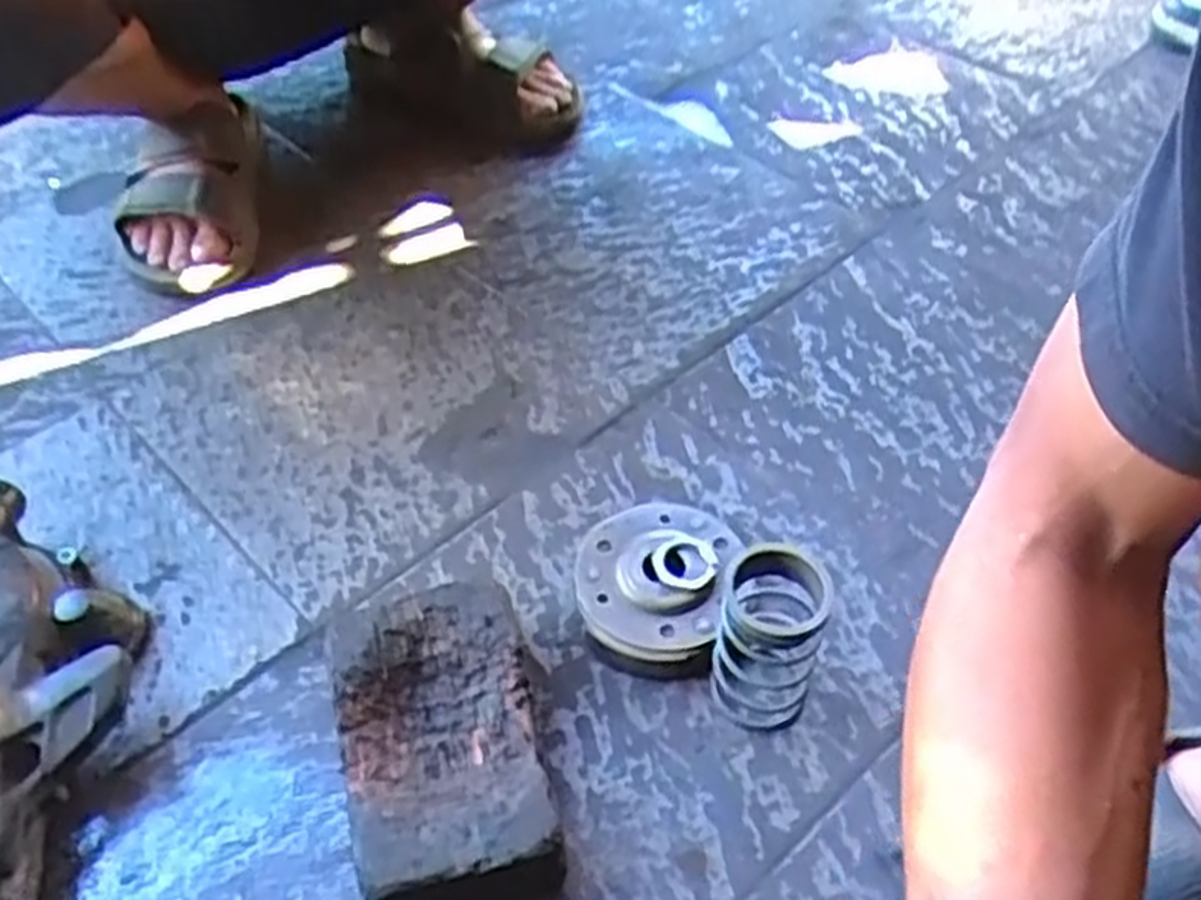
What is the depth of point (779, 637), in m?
0.583
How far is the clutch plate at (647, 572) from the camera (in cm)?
68.2
